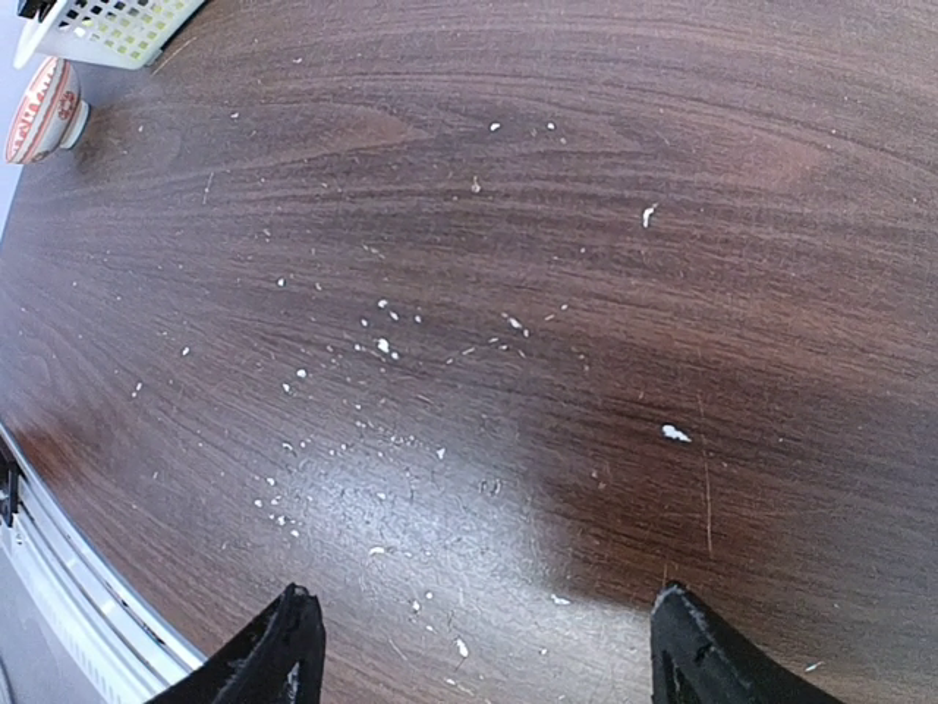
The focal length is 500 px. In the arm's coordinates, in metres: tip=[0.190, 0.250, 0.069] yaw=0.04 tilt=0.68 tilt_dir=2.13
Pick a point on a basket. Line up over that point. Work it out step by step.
Basket: at (106, 33)
Going straight down, the gripper lands at: (555, 549)
Gap right in the picture ≈ -0.290 m
Gap up in the picture ≈ 0.312 m
Picture right, in the arm's axes = (cos(yaw), sin(yaw)) = (cos(0.04), sin(0.04)) = (0.999, 0.040)
Picture up, in the arm's axes = (-sin(yaw), cos(yaw)) = (-0.040, 0.999)
Move = gap right · picture right + gap up · picture up = -0.290 · (0.999, 0.040) + 0.312 · (-0.040, 0.999) = (-0.302, 0.300) m
New position = tip + move = (0.190, 0.250) + (-0.302, 0.300) = (-0.112, 0.550) m
Distance to move = √((-0.302)² + 0.300²) = 0.426 m
Already lined up (within 0.02 m)? 0.426 ≥ 0.02, so no
